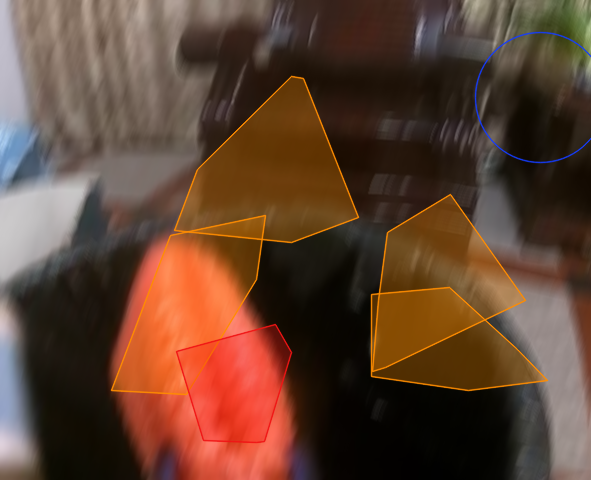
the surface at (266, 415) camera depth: 11 centimeters
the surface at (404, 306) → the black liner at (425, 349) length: 3 centimeters
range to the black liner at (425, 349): 27 centimeters
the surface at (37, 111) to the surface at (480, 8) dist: 233 centimeters
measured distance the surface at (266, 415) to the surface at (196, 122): 230 centimeters
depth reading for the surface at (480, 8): 150 centimeters
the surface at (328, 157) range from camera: 125 centimeters
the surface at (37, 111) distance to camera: 241 centimeters
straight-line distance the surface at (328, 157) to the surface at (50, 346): 103 centimeters
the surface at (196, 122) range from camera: 227 centimeters
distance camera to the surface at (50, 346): 29 centimeters
